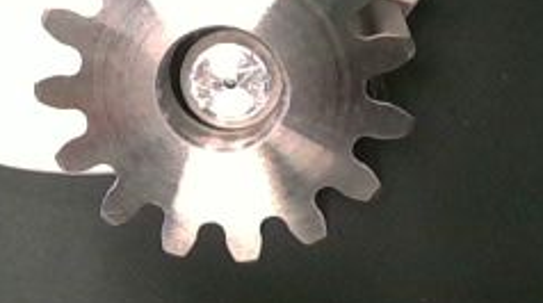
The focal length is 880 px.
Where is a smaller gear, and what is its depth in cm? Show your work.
Location: (238, 42)
Edge pixels: (85, 133), (404, 27)
Span in the image = √((404 − 85)² + (133 − 27)²) = 336 px
Physical span ≈ 4.6 cm
Distance = focal length × physical span / span in the image = 880 × 4.6 / 336 = 12.0 cm
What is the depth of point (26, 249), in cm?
16.5
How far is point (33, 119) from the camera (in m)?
0.152
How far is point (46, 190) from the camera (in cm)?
16.1
